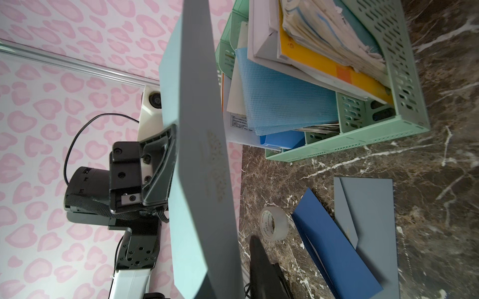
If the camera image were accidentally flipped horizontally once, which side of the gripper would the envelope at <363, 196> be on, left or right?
Left

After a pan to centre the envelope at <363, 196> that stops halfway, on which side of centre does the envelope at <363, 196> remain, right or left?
Right

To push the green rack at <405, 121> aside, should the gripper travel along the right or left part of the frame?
Right

